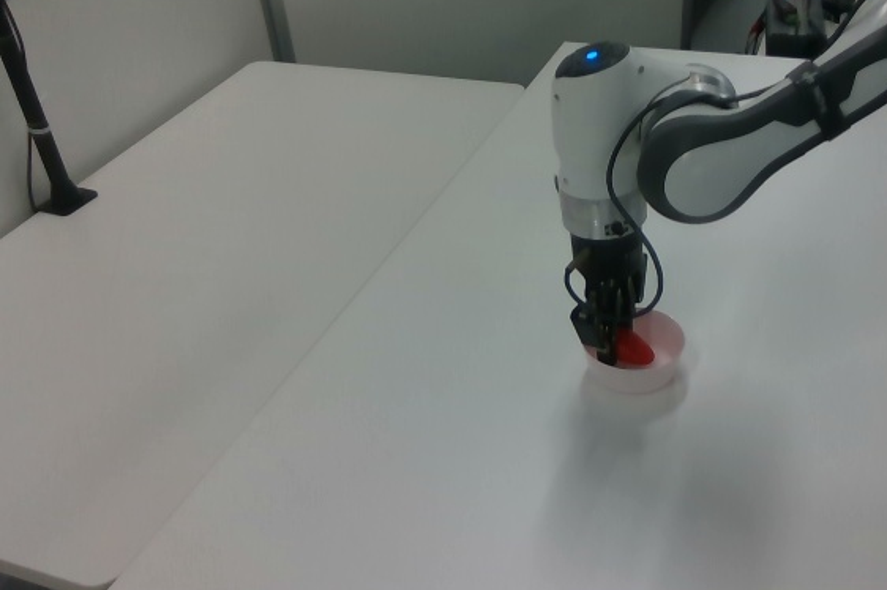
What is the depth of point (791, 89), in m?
0.784
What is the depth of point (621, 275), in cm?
98.4
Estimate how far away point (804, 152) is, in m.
0.808
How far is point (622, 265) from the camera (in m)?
0.978
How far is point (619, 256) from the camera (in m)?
0.971
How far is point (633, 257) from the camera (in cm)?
98.1
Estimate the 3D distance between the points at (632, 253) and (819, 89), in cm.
26.4
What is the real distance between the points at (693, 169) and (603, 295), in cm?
23.0
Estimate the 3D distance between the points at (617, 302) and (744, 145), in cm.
26.5
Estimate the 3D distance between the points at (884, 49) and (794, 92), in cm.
7.5
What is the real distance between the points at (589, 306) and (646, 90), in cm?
23.5
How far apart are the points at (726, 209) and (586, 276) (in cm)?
20.5
